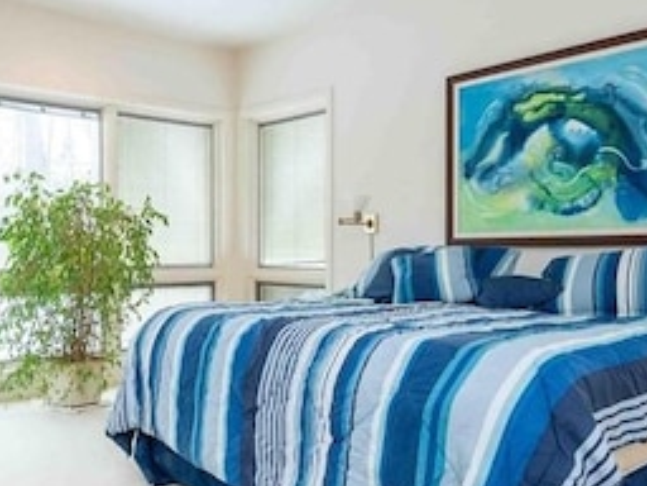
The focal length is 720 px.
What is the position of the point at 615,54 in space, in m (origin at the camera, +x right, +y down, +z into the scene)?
(1.30, -0.85, 3.45)

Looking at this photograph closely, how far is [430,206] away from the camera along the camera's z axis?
4.22 metres

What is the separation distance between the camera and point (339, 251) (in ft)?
15.6

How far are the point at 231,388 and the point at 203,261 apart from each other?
10.2ft

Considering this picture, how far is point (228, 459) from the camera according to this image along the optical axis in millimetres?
2404

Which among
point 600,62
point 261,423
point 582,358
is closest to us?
point 582,358

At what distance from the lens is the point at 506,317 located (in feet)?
9.35

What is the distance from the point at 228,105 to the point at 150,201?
111cm

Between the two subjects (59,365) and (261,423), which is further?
(59,365)

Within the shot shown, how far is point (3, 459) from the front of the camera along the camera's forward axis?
312 cm

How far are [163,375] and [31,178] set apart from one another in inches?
82.9

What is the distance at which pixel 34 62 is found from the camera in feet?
14.4

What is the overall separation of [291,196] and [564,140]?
7.13 feet

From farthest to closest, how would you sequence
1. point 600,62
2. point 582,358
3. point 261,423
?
1. point 600,62
2. point 261,423
3. point 582,358

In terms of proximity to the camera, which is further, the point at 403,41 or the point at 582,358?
the point at 403,41

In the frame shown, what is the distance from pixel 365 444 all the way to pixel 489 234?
2.13m

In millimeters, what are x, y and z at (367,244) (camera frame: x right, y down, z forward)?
(257, 15, 4565)

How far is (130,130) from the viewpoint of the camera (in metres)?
5.05

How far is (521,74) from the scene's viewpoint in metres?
3.78

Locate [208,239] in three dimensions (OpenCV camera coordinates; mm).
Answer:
(-911, -23, 5503)

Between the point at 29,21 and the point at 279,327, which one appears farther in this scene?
the point at 29,21

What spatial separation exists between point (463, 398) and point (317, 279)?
324cm

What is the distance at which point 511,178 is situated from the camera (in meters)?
3.81
